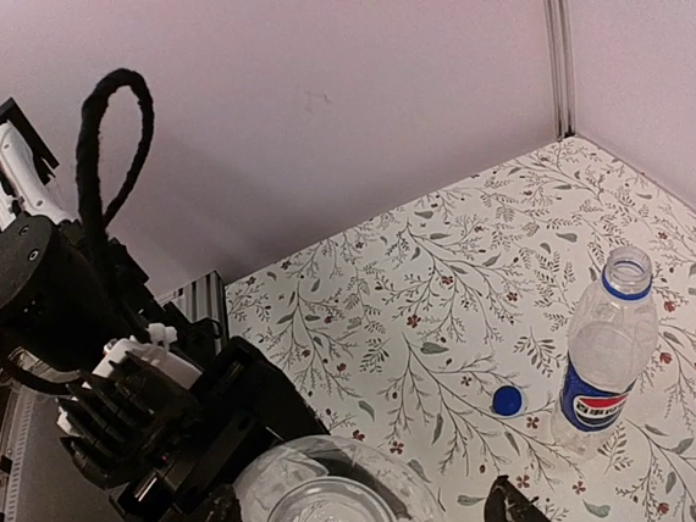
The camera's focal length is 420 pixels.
<question>In the camera image, does the blue cap at (x=508, y=399) fail to be on the gripper's right?</question>
<answer>no</answer>
<question>Is it false that the blue cap at (x=508, y=399) is closer to the camera than the shorter bottle at (x=614, y=328)?</question>
<answer>yes</answer>
<question>Would a person facing the camera need to reach to their left to get the blue cap at (x=508, y=399)?</question>
<answer>yes</answer>
